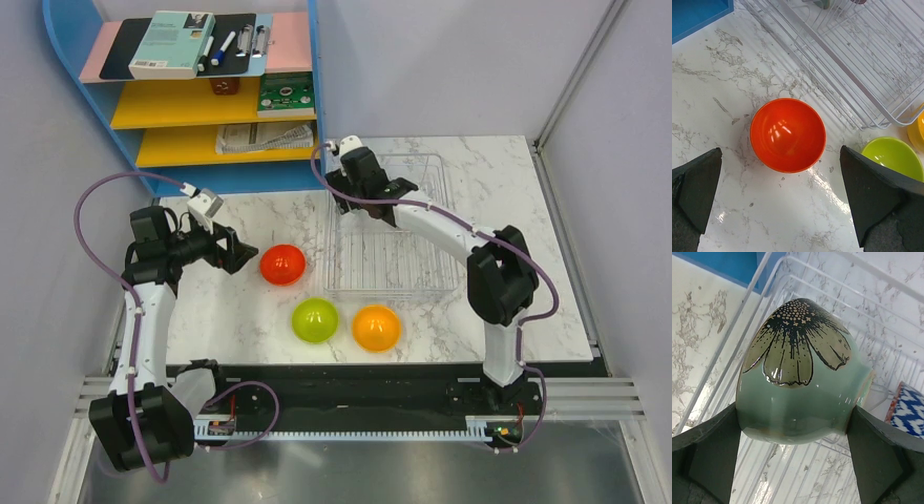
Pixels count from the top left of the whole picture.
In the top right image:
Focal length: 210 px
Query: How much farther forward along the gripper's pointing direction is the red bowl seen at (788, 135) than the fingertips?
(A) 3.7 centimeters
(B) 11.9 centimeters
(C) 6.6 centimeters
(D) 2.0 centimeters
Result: B
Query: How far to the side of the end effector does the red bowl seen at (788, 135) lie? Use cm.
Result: right: 1.1 centimeters
